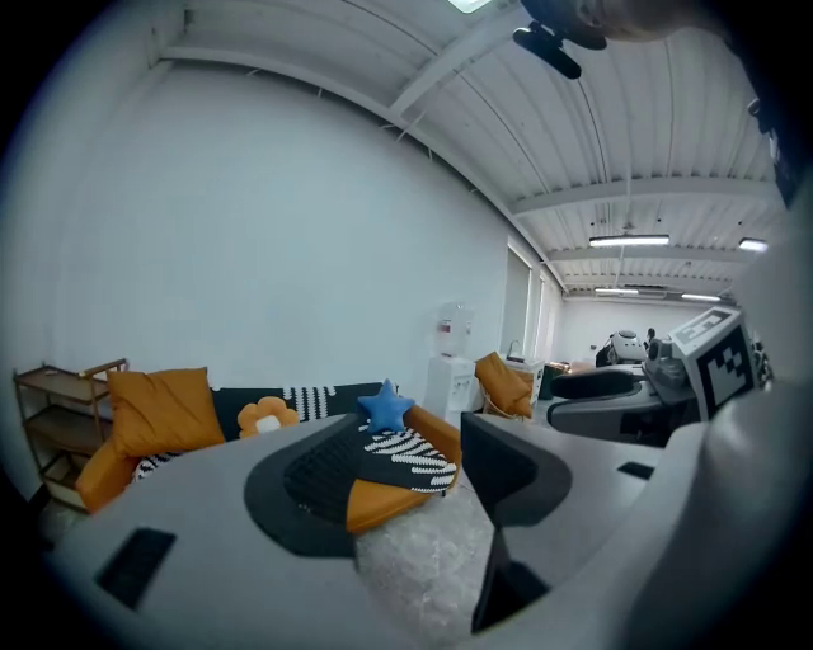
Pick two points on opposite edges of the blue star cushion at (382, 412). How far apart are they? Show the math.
Physical span: about 29.4 cm
Edges: (369, 422), (407, 397)
Span in pixels = sqrt((407 - 369)^2 + (422 - 397)^2) = 45 px
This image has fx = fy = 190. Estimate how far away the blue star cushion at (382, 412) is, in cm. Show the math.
Distance = focal length * physical span / span in pixels = 190 * 29.4 / 45 = 124.1 cm
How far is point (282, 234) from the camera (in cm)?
93.1
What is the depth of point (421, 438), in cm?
108.7
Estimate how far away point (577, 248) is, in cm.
293.8
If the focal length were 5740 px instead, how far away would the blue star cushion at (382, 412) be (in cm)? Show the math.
Distance = focal length * physical span / span in pixels = 5740 * 29.4 / 45 = 3750.1 cm
